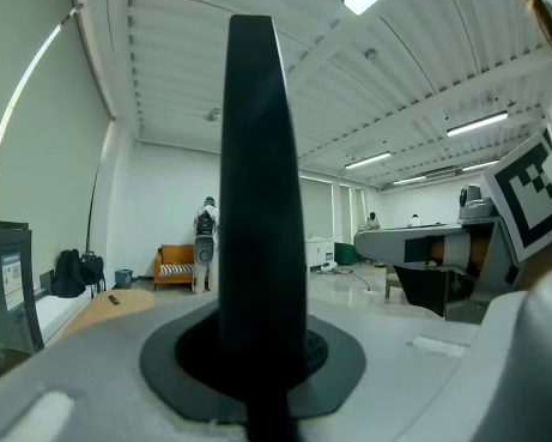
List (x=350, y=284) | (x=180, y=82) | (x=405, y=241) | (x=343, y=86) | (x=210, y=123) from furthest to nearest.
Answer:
(x=350, y=284)
(x=210, y=123)
(x=343, y=86)
(x=180, y=82)
(x=405, y=241)

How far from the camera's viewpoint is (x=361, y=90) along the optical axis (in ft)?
6.78

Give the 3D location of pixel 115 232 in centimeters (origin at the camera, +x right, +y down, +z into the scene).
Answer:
(-241.9, 24.8, 212.3)

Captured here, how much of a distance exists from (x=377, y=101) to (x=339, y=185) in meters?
3.74

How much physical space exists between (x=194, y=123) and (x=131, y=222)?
85.01 inches

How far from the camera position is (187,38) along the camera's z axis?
1.12 m

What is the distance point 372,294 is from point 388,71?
10.596 feet

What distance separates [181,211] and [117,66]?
262.9cm

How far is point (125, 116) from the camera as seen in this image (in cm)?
176.4

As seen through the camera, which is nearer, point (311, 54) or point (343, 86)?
point (311, 54)

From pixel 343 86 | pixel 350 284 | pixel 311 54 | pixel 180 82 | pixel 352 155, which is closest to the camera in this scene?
pixel 311 54

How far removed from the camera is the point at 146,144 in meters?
2.81

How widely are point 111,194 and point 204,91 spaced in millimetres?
1928

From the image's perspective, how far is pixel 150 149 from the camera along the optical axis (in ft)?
9.37

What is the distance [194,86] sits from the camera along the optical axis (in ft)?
6.00

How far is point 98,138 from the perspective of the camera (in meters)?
1.47

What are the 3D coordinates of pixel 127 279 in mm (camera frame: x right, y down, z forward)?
(-2321, 1020, 2274)

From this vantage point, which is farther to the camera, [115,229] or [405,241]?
[115,229]

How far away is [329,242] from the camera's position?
492.5cm

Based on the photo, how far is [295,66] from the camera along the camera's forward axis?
5.502 ft

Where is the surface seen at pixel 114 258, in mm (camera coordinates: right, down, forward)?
(-2435, 648, 2111)

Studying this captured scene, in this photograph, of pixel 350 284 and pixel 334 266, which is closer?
pixel 350 284

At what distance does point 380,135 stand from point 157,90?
408.8 cm
